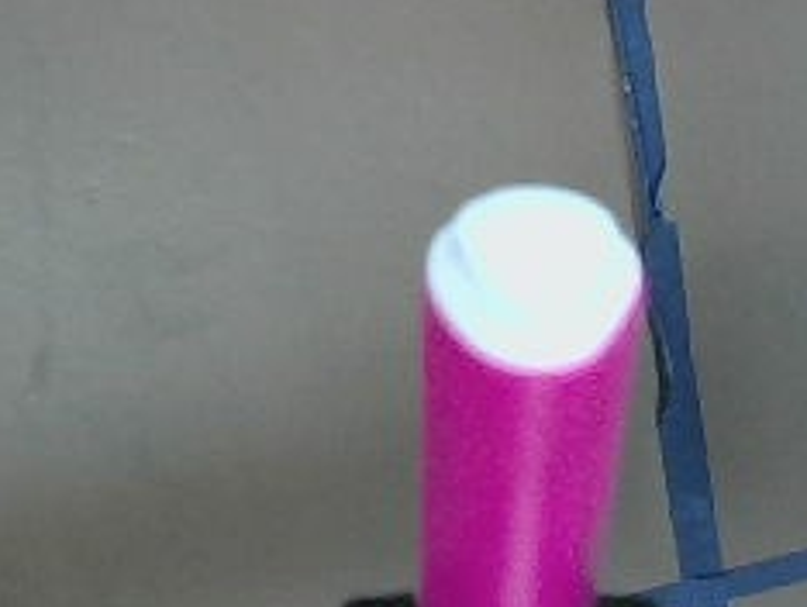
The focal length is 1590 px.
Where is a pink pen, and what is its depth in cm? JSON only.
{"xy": [532, 322], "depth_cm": 11.0}
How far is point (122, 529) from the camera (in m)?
0.338
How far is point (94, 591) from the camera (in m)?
0.346
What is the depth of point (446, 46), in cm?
28.9
